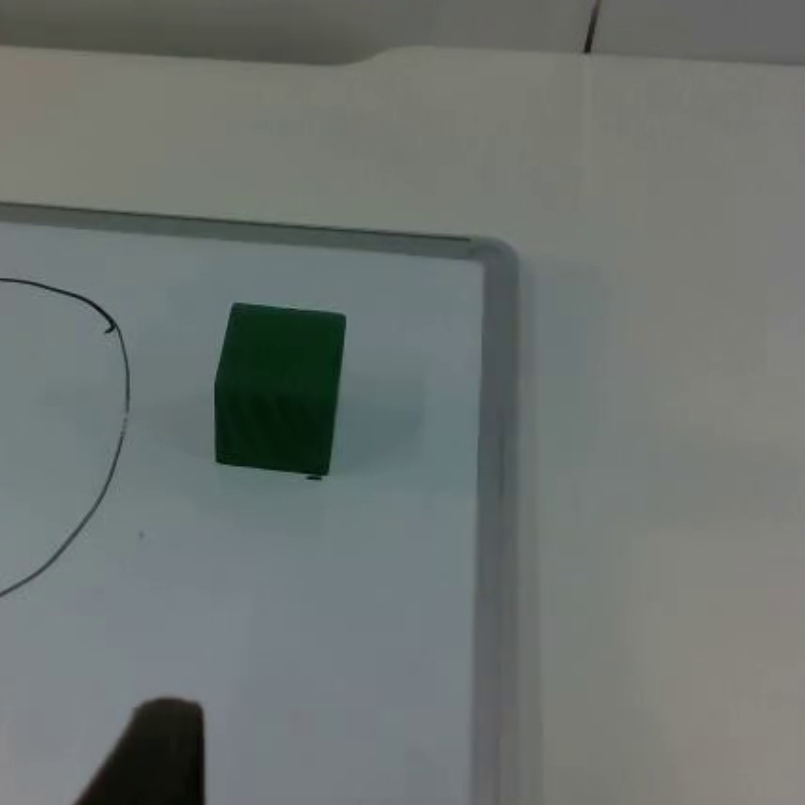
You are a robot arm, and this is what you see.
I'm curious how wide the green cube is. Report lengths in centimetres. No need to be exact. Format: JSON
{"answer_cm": 5}
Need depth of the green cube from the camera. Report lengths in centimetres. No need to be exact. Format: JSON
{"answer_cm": 45}
